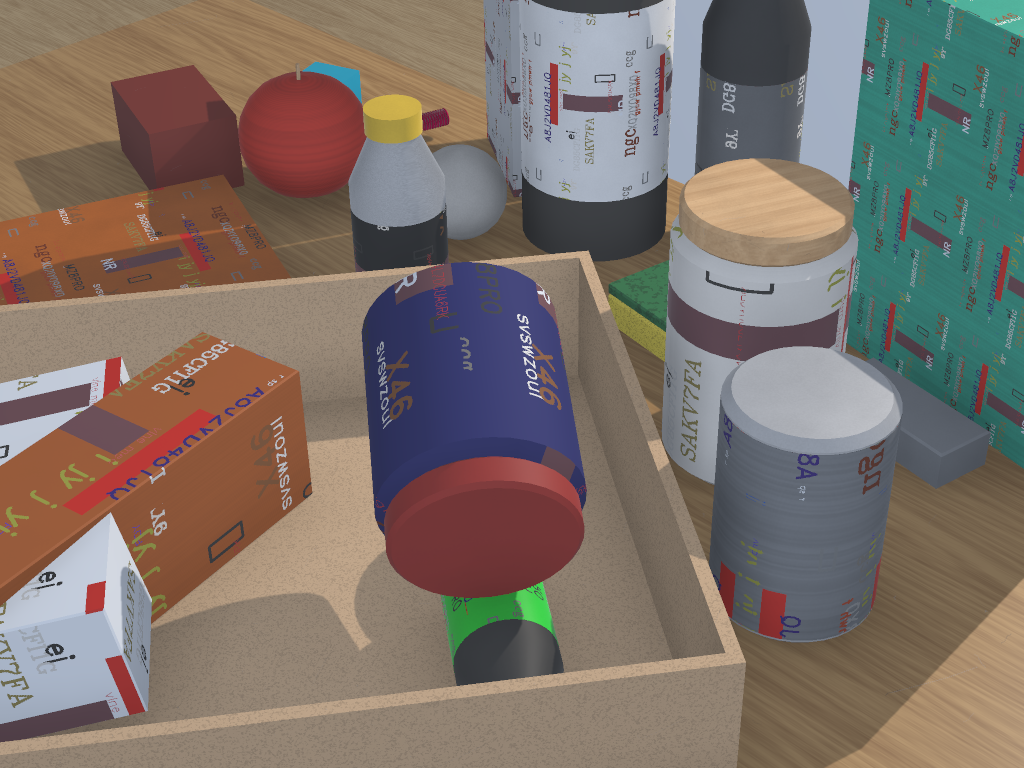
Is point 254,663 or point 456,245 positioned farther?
point 456,245

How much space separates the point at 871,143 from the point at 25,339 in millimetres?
433

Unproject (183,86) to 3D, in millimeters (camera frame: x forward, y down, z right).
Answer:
(1075, -193, -213)

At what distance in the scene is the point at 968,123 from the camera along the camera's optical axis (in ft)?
2.527

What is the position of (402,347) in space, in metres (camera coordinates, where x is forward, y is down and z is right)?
(0.665, -0.015, -0.044)

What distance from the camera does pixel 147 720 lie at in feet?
2.232

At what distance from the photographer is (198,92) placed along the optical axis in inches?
42.01

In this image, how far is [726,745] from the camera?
62.5cm

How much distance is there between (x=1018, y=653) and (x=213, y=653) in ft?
1.132

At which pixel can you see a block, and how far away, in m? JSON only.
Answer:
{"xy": [177, 128], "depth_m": 1.025}

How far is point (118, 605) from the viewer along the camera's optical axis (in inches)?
25.86

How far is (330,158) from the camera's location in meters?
1.011

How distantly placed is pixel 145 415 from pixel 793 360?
0.930 feet

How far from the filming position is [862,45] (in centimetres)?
133.8

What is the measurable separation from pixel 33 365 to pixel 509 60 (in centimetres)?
34.8

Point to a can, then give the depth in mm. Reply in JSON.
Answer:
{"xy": [802, 491], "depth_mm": 664}

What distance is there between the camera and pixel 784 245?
2.361ft

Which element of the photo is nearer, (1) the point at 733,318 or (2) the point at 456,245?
(1) the point at 733,318

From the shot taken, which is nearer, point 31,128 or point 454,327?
point 454,327
